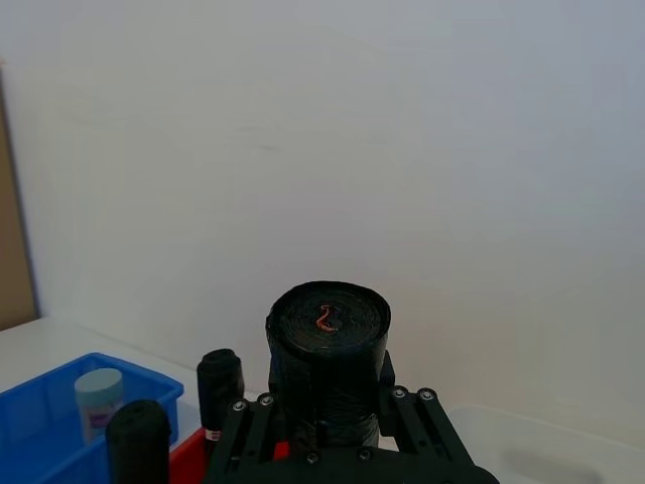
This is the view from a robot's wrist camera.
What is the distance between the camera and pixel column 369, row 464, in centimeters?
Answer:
approx. 10.9 cm
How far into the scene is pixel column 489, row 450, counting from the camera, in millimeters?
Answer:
approx. 371 mm
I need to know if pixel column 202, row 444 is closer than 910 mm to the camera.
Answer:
yes
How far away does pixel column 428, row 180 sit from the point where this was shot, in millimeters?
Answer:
approx. 404 mm
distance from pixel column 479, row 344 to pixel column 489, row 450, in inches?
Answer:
approx. 3.9 in
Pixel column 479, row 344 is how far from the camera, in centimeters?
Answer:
approx. 41.1 cm
